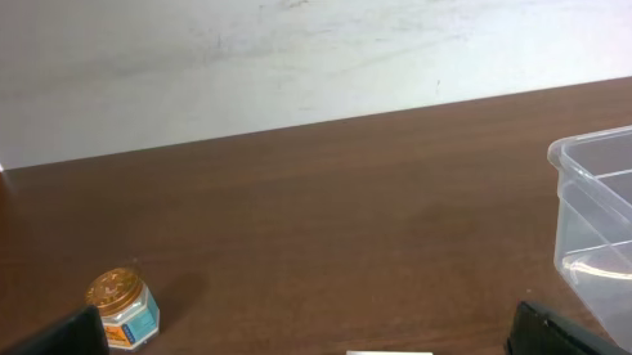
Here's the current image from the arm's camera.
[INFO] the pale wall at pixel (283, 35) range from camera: 22.2 inches
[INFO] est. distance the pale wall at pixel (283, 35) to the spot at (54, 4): 12.0 inches
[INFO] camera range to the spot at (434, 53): 22.6 inches
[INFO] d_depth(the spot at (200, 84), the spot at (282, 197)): 5.4 inches
